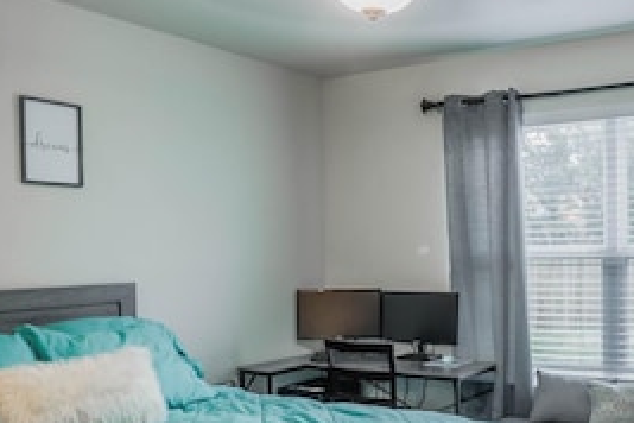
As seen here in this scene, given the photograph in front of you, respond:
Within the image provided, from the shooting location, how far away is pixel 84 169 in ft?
12.3

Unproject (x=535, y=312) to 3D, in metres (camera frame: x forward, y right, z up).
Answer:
(4.06, 1.26, -0.58)

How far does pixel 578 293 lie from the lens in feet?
12.8

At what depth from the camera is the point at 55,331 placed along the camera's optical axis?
319 cm

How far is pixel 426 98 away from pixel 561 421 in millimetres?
2099

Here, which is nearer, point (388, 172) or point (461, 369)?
point (461, 369)

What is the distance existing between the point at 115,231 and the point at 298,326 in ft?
4.34

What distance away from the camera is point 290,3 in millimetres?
3536

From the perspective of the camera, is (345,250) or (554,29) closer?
(554,29)

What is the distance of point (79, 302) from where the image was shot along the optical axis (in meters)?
3.61

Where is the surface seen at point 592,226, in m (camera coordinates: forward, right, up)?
(3.87, 1.53, -0.08)

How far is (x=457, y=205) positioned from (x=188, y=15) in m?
1.72

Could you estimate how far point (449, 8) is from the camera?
11.5 feet

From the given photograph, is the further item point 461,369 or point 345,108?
point 345,108

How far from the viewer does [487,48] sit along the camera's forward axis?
4.21m

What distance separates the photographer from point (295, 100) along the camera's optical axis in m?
4.90

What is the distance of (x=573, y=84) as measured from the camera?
3920mm

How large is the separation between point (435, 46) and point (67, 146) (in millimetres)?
1962

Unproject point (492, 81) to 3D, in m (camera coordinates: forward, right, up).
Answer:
(4.24, 1.04, 0.76)

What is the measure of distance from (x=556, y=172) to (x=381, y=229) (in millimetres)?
1225

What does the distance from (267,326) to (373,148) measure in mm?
1313
